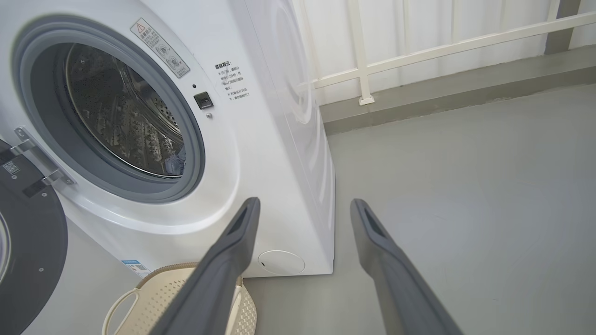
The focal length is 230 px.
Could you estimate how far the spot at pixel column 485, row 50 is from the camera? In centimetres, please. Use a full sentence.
The spot at pixel column 485, row 50 lies at roughly 93.5 centimeters from the camera.

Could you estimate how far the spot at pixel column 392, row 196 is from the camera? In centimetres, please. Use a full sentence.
The spot at pixel column 392, row 196 lies at roughly 65.3 centimeters from the camera.

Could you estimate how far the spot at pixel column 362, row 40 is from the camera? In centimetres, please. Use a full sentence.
The spot at pixel column 362, row 40 lies at roughly 86.7 centimeters from the camera.

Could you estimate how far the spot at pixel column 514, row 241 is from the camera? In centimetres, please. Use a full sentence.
The spot at pixel column 514, row 241 lies at roughly 45.2 centimeters from the camera.

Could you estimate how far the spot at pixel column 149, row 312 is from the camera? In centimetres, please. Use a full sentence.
The spot at pixel column 149, row 312 lies at roughly 49.8 centimeters from the camera.

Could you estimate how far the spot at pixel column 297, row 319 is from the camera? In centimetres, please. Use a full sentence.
The spot at pixel column 297, row 319 lies at roughly 46.2 centimeters from the camera.

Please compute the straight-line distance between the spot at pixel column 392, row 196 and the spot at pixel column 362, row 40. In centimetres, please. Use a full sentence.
Going straight from the spot at pixel column 392, row 196 to the spot at pixel column 362, row 40 covers 60.2 centimeters.

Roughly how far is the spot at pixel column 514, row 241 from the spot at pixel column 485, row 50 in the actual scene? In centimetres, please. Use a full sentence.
The real-world distance between the spot at pixel column 514, row 241 and the spot at pixel column 485, row 50 is approximately 87.1 centimeters.

